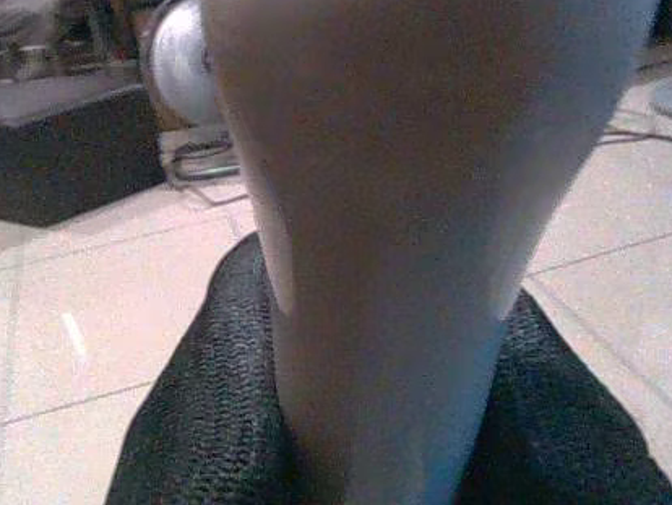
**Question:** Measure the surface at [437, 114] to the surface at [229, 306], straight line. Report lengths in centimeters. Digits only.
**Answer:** 3.1

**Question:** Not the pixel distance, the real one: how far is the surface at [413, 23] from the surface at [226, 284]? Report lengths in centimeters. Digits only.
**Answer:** 3.7

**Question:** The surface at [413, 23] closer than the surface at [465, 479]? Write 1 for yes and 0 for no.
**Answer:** 1

